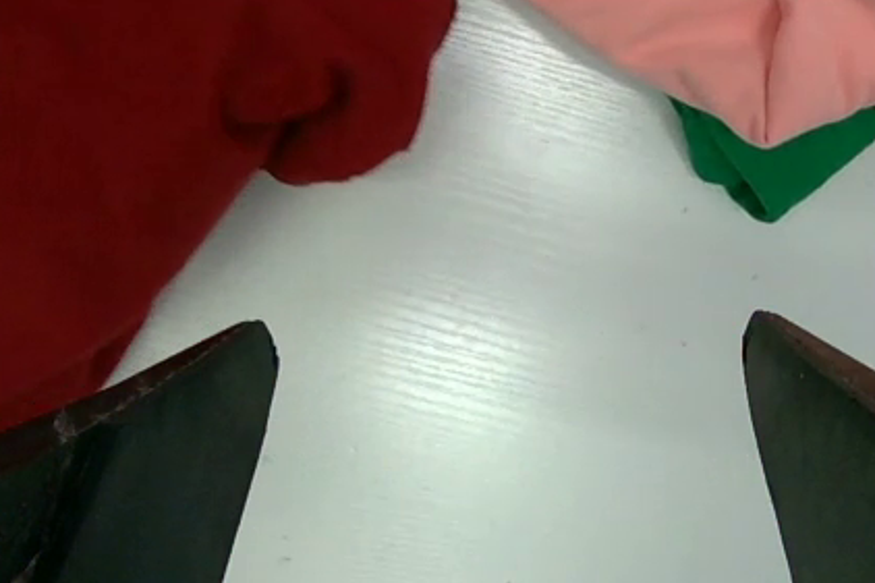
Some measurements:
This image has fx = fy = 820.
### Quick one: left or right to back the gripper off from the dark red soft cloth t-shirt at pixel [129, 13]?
right

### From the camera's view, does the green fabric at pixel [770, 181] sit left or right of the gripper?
right

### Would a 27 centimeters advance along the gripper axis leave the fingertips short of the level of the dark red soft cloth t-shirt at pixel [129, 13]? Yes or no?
No.

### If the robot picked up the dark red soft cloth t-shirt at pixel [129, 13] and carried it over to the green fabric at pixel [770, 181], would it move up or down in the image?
down

